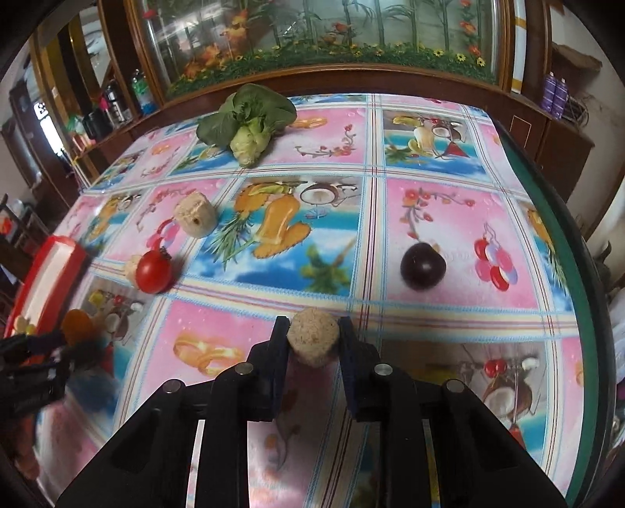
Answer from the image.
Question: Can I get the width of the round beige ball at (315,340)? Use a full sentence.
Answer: The estimated width of the round beige ball at (315,340) is 2.2 centimeters.

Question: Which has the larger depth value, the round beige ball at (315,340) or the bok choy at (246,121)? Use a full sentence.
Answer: In terms of distance to the camera, between the round beige ball at (315,340) and the bok choy at (246,121) the larger belongs to the bok choy.

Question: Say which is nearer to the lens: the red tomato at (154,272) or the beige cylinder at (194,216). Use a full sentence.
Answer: Looking at the red tomato at (154,272) and the beige cylinder at (194,216), the camera sits closer to the red tomato.

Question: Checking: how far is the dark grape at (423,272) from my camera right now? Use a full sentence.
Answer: The estimated depth of the dark grape at (423,272) from the camera is 12.4 centimeters.

